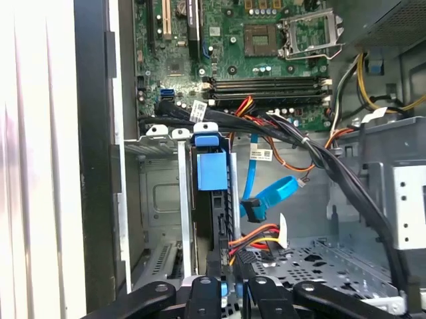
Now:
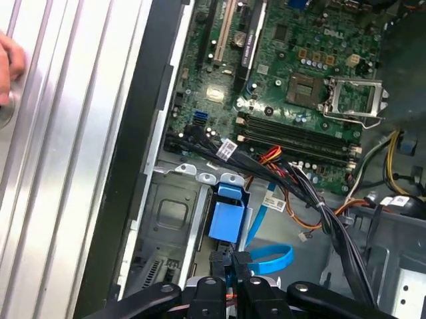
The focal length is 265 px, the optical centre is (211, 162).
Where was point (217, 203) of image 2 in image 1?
[198, 155]
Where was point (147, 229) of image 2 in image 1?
[148, 219]
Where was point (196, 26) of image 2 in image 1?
[138, 7]
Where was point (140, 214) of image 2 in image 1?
[124, 188]
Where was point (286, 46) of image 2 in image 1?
[231, 2]
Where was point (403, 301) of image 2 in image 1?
[403, 197]
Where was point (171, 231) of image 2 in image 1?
[171, 214]
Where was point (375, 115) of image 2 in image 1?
[334, 43]
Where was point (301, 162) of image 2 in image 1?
[277, 109]
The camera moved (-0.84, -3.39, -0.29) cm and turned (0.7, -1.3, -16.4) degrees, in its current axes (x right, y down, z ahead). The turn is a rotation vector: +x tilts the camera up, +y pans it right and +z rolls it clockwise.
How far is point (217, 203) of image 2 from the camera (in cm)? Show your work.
Match in image 1: (198, 155)
Lens distortion: small
Without the rotation = (198, 155) rotated by (-0.7, 1.3, 16.4) degrees = (206, 156)
Disparity in y = 156 - 203 = -47 px
Pixels from centre = 156 - 162 = -6 px
Depth = (focal length · move down - pixels from centre · move ahead) / disparity = (265 · (-3.39) - (-6) · (-0.29)) / (-47) = (-898.35 - 1.74) / (-47) = -900.09 / (-47) = 19.2 cm
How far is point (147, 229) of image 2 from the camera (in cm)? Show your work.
Match in image 1: (148, 219)
Lens distortion: small
Without the rotation = (148, 219) rotated by (-0.7, 1.3, 16.4) degrees = (140, 203)
Disparity in y = 203 - 229 = -26 px
Pixels from centre = 203 - 162 = 41 px
Depth = (focal length · move down - pixels from centre · move ahead) / disparity = (265 · (-3.39) - 41 · (-0.29)) / (-26) = (-898.35 - (-11.89)) / (-26) = -886.46 / (-26) = 34.1 cm
